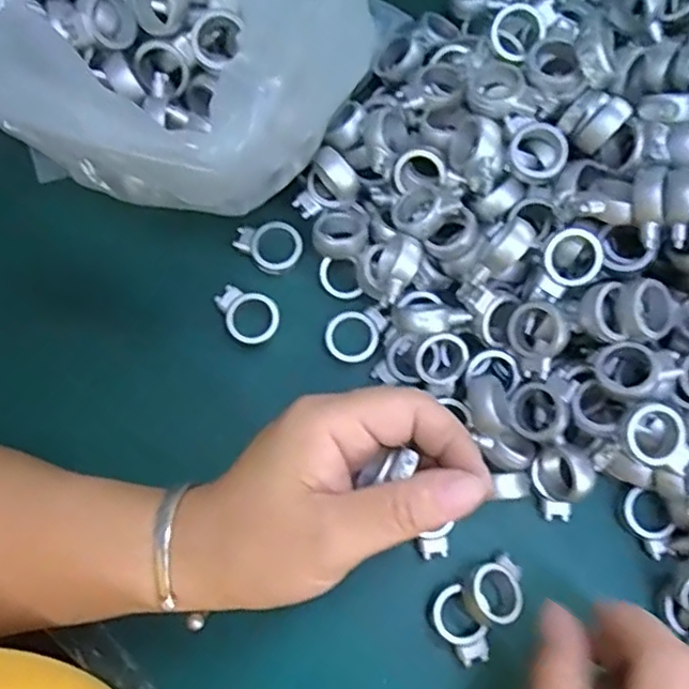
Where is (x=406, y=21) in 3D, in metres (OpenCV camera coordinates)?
(0.033, -0.173, 0.355)

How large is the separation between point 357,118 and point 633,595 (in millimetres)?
261

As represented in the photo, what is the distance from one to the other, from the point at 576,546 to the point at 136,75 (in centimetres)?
29.3

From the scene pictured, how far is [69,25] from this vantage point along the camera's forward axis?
277 mm

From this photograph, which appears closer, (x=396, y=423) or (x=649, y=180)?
(x=396, y=423)

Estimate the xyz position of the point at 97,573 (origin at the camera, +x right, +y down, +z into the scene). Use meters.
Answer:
(-0.087, 0.081, 0.234)

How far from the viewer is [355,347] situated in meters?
0.325

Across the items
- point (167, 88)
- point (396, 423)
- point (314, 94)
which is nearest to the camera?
point (396, 423)

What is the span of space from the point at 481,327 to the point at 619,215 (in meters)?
0.076

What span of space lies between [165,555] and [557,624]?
150mm

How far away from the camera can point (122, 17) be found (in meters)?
0.299

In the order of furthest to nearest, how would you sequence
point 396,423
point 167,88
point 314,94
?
point 167,88 → point 314,94 → point 396,423

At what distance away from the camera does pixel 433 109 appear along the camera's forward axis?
324 mm

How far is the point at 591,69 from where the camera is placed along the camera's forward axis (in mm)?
282

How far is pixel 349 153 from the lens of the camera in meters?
0.331

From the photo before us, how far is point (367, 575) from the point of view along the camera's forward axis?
0.311 meters

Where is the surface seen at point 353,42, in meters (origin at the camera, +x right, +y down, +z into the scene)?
(0.004, -0.120, 0.263)

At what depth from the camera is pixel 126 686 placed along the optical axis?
0.295 m

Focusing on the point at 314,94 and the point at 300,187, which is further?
the point at 300,187

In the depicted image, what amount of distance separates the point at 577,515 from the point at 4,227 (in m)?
0.329

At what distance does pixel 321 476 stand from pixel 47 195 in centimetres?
22.9

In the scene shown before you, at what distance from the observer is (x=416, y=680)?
0.301 m

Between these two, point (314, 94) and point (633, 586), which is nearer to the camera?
point (314, 94)
